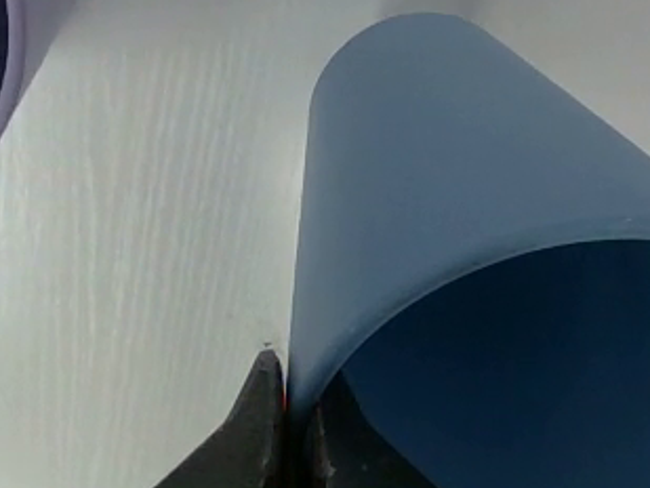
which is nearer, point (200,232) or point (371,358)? Point (371,358)
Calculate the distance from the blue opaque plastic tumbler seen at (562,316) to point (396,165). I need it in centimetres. 7.1 centimetres
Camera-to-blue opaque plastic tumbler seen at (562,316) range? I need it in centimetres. 19.2 centimetres
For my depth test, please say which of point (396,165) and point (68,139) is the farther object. Point (68,139)
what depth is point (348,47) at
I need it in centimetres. 26.3 centimetres
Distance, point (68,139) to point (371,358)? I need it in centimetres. 15.0 centimetres
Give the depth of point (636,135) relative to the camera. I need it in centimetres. 30.0 centimetres
